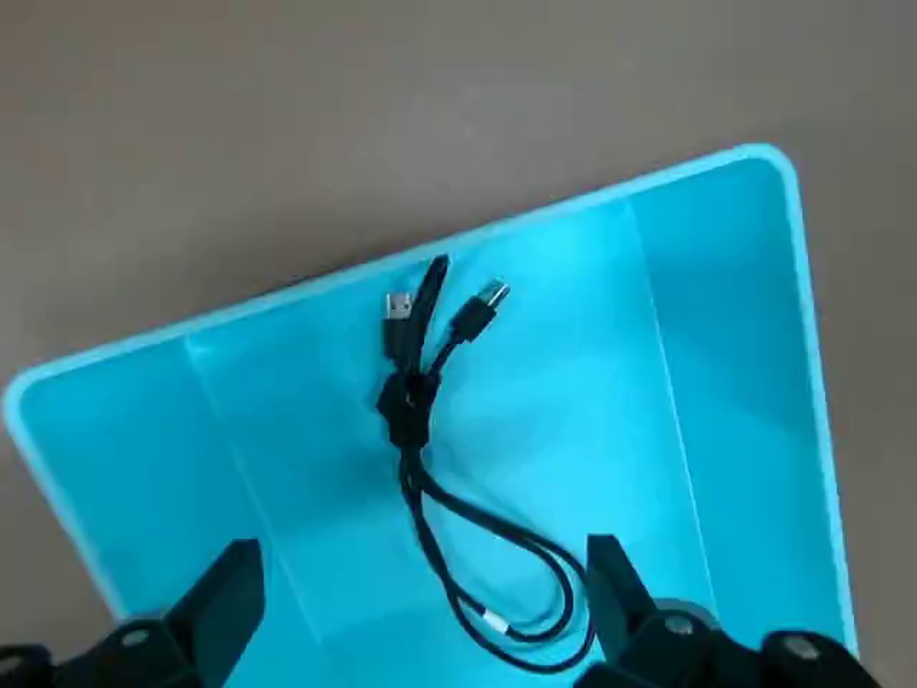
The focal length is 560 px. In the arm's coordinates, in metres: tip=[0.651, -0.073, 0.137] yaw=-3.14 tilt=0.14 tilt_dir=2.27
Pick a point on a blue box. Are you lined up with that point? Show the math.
Blue box: at (638, 400)
Where the gripper would land: (422, 406)
Gap right in the image: about 0.112 m
Gap up in the image: about -0.003 m
Image right, in the arm's axes = (cos(yaw), sin(yaw)) = (cos(-3.14), sin(-3.14)) = (-1.000, -0.002)
Image up, in the arm's axes = (-sin(yaw), cos(yaw)) = (0.002, -1.000)
Move = gap right * image right + gap up * image up = 0.112 * (-1.000, -0.002) + (-0.003) * (0.002, -1.000) = (-0.112, 0.003) m
New position = tip + move = (0.651, -0.073) + (-0.112, 0.003) = (0.539, -0.070) m
Distance to move = sqrt((-0.112)^2 + 0.003^2) = 0.112 m
Lined up (within 0.02 m)? 0.112 >= 0.02, so no
